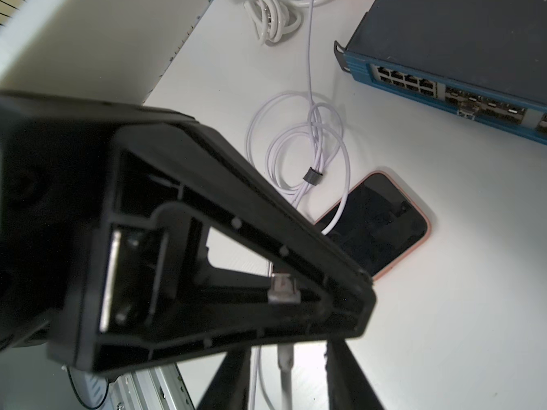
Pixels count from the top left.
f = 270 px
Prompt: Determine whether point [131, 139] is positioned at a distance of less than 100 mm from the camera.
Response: yes

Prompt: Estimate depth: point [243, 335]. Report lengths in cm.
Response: 8.4 cm, roughly.

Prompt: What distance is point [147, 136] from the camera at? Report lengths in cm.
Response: It's 6.4 cm away.

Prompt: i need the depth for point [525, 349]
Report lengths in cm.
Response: Its depth is about 18.6 cm.

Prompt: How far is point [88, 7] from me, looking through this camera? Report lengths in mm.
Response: I'd say 67 mm.

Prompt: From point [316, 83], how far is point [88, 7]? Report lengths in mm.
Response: About 291 mm.

